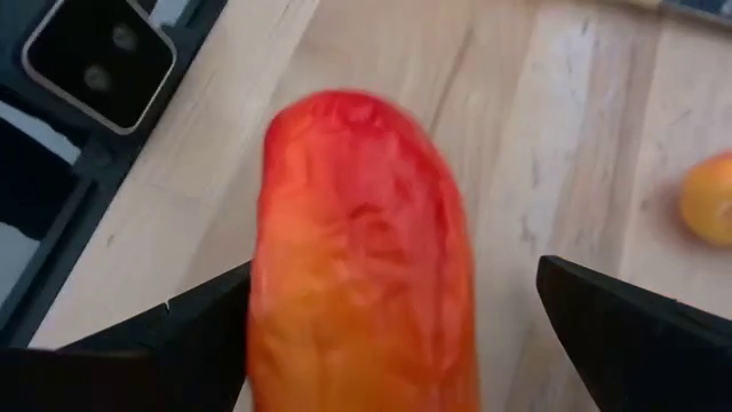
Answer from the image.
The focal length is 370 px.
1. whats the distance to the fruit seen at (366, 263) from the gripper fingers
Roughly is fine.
The distance separating the fruit seen at (366, 263) from the fingertips is 35 mm.
